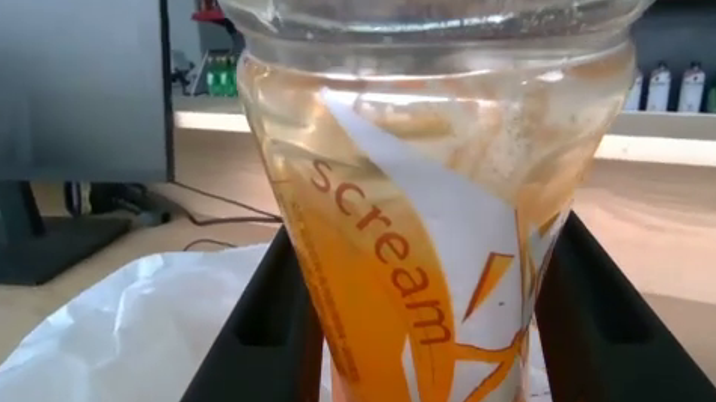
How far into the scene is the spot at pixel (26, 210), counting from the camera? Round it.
Maybe 65 cm.
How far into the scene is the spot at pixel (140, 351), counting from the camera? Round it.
Maybe 22 cm.
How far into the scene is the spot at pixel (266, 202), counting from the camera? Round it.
Maybe 67 cm.
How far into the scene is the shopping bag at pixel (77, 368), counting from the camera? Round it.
Maybe 20 cm.
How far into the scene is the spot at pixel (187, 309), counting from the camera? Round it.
Maybe 24 cm.
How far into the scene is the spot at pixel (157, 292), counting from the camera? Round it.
Maybe 23 cm.
